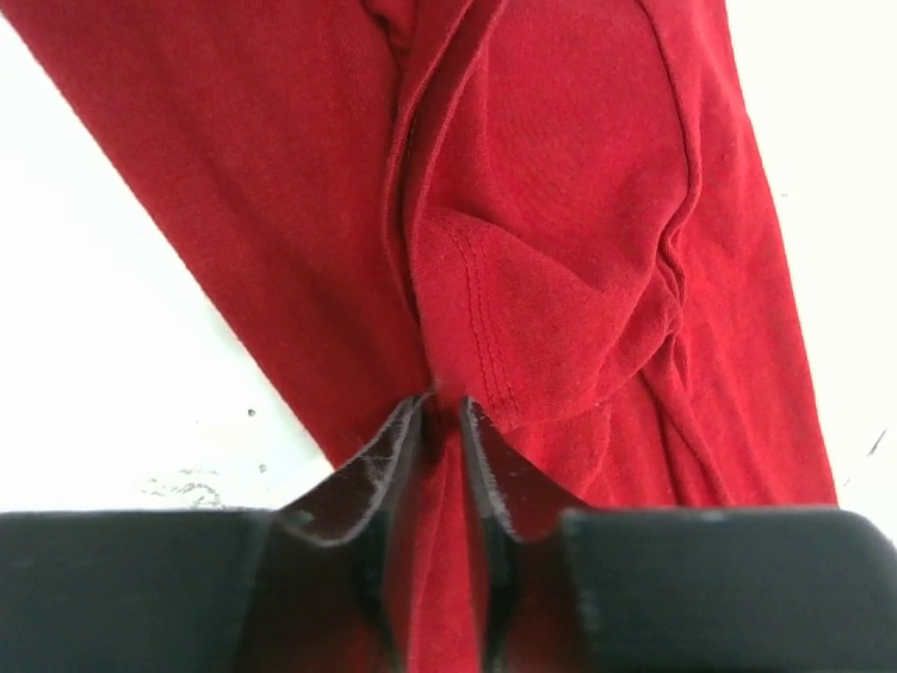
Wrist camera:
Operator: How far must the jaws travel forward to reach the level of the red cloth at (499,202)?
(a) 11.2cm
(b) 24.1cm
(c) 2.5cm
(d) 5.2cm
Robot: (d)
Operator: The red cloth — left of the gripper or not?
(a) Yes
(b) No
Robot: (b)
